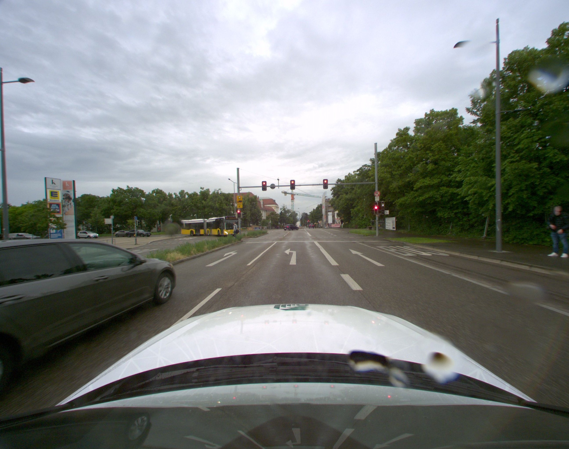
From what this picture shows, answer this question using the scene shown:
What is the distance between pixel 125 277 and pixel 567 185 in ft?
55.8

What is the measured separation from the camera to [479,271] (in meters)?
6.81

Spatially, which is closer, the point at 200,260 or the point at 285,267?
the point at 285,267

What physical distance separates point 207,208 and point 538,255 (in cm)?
7085

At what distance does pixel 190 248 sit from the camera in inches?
441

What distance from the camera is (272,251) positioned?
38.2 ft

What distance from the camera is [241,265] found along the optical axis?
798 cm

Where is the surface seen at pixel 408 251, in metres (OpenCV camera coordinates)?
(6.39, 1.48, 11.31)

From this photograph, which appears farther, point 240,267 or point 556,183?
point 556,183

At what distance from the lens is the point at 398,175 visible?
89.0ft

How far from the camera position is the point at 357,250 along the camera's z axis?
1159 centimetres

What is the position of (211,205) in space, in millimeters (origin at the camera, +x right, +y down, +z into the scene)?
(-23787, -5533, 65703)

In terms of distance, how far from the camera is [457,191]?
1611 cm

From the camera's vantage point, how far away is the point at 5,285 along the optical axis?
7.35 feet

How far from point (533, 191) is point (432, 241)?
5203 mm

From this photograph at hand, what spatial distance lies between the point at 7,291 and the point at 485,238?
2033 centimetres

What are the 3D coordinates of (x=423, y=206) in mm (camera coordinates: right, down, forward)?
(12760, -1604, 20186)

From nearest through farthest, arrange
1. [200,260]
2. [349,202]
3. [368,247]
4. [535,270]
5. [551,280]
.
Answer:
1. [551,280]
2. [535,270]
3. [200,260]
4. [368,247]
5. [349,202]

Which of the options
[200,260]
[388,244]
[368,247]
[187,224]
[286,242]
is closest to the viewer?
[200,260]

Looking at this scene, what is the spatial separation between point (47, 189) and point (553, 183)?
174 feet

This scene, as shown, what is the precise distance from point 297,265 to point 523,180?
12789 mm

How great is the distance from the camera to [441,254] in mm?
10258

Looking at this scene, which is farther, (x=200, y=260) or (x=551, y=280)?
(x=200, y=260)
